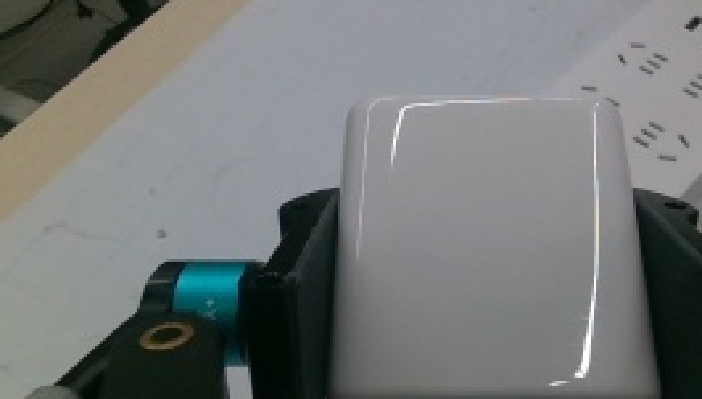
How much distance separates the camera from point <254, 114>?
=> 14.2 in
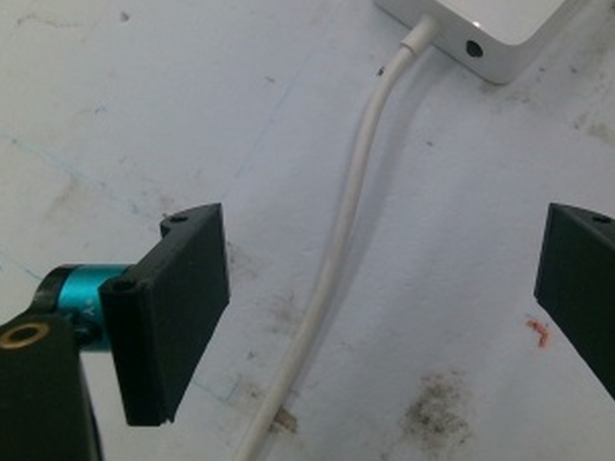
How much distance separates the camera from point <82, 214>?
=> 9.2 in
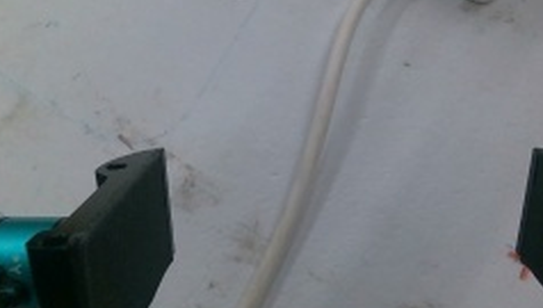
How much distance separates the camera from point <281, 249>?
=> 7.8 in
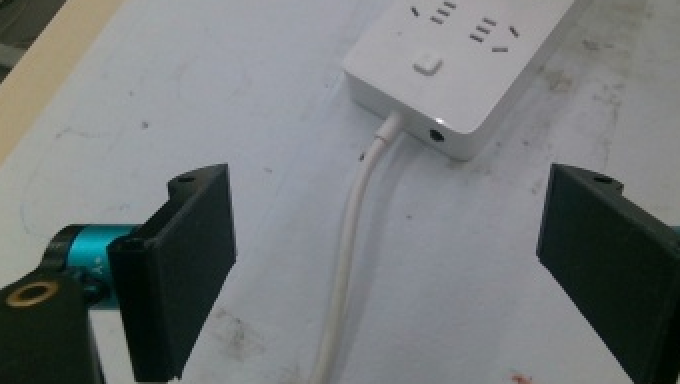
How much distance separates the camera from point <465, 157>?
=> 9.0 in
